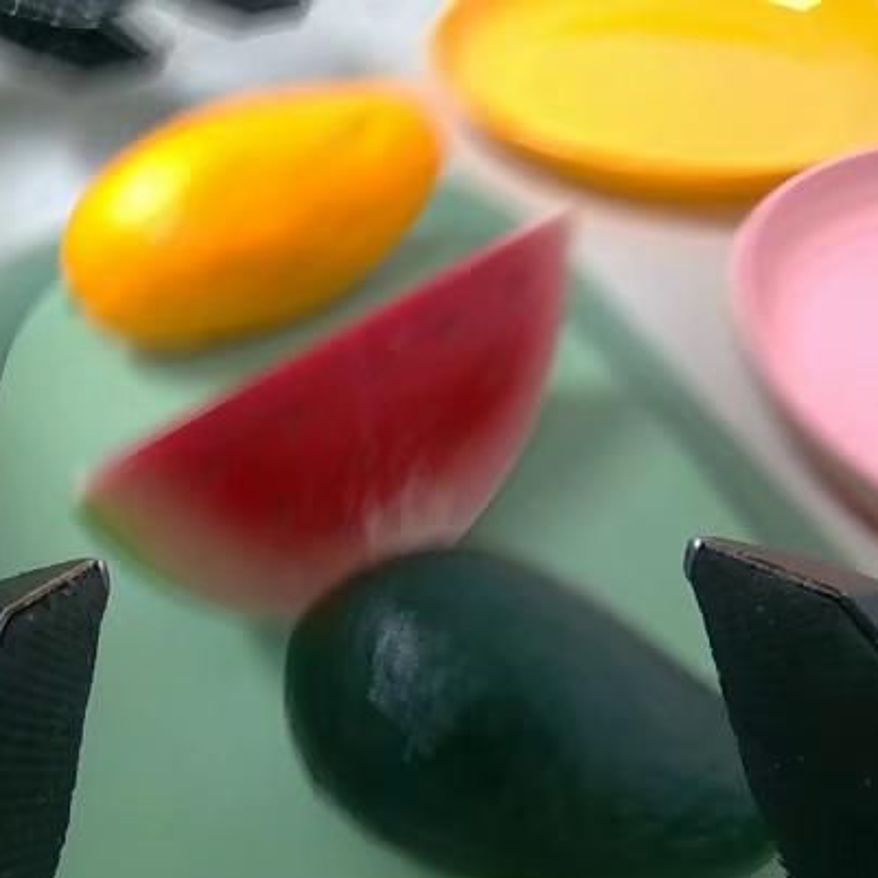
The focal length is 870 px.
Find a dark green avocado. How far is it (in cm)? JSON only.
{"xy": [493, 723], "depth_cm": 12.6}
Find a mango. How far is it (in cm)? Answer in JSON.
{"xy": [255, 206], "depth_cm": 21.8}
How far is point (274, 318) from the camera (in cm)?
23.8
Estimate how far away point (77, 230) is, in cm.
22.6
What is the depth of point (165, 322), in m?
0.23
